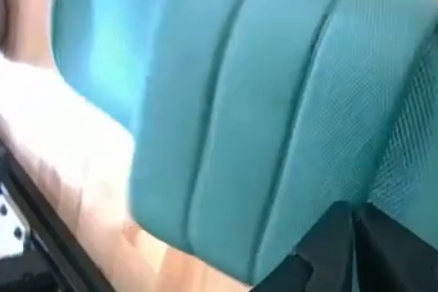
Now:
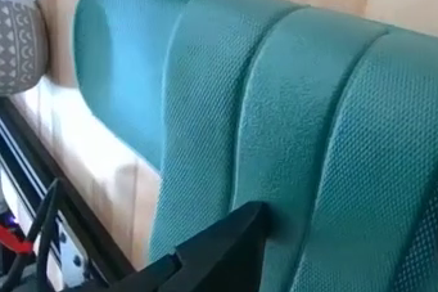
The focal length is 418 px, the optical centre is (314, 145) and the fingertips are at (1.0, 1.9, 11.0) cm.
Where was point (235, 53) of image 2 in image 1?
[222, 2]
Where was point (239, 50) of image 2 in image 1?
[226, 0]
